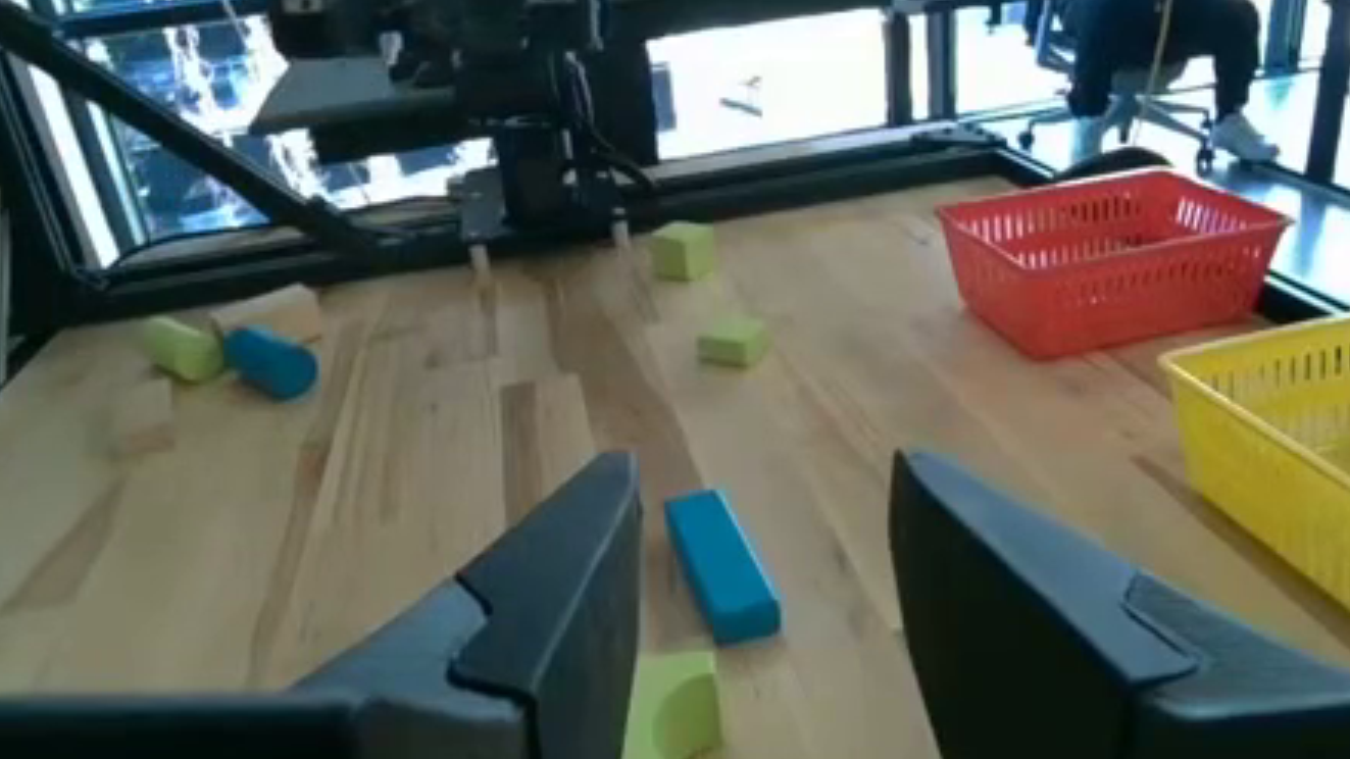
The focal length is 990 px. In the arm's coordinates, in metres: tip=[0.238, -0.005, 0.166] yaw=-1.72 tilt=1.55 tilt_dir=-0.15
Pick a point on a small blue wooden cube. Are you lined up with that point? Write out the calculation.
Small blue wooden cube: pixel (736, 595)
Spot straight below the gripper: below the image
Gap right in the image ~ -0.007 m
Gap up in the image ~ 0.192 m
Image right, in the arm's axes = (cos(yaw), sin(yaw)) = (cos(-1.72), sin(-1.72)) = (-0.149, -0.989)
Image up, in the arm's axes = (-sin(yaw), cos(yaw)) = (0.989, -0.149)
Move = gap right * image right + gap up * image up = -0.007 * (-0.149, -0.989) + 0.192 * (0.989, -0.149) = (0.191, -0.022) m
Target = tip + move = (0.238, -0.005) + (0.191, -0.022) = (0.429, -0.027) m
Distance to move = sqrt(0.191**2 + (-0.022)**2) = 0.192 m
Lined up (within 0.02 m)? 0.192 >= 0.02, so no
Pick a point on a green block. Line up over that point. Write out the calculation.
Green block: pixel (668, 699)
Spot straight below the gripper: below the image
Gap right in the image ~ -0.029 m
Gap up in the image ~ 0.134 m
Image right, in the arm's axes = (cos(yaw), sin(yaw)) = (cos(-1.72), sin(-1.72)) = (-0.149, -0.989)
Image up, in the arm's axes = (-sin(yaw), cos(yaw)) = (0.989, -0.149)
Move = gap right * image right + gap up * image up = -0.029 * (-0.149, -0.989) + 0.134 * (0.989, -0.149) = (0.137, 0.009) m
Target = tip + move = (0.238, -0.005) + (0.137, 0.009) = (0.375, 0.004) m
Distance to move = sqrt(0.137**2 + 0.009**2) = 0.137 m
Lined up already (within 0.02 m)? 0.137 >= 0.02, so no
